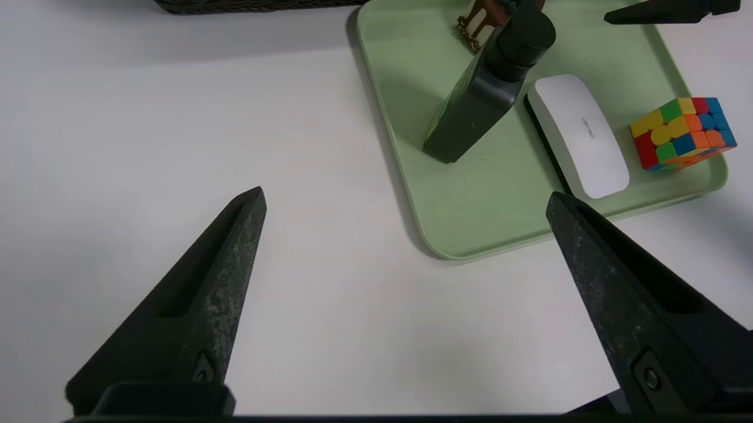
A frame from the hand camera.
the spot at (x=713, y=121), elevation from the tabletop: 6 centimetres
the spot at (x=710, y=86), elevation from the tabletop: 0 centimetres
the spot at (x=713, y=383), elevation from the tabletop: 24 centimetres
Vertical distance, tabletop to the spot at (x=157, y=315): 21 centimetres
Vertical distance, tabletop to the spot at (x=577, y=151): 3 centimetres
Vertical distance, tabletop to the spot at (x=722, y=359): 24 centimetres
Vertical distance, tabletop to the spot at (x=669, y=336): 24 centimetres
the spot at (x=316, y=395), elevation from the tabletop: 0 centimetres
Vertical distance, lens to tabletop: 30 centimetres
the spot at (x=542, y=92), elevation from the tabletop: 3 centimetres
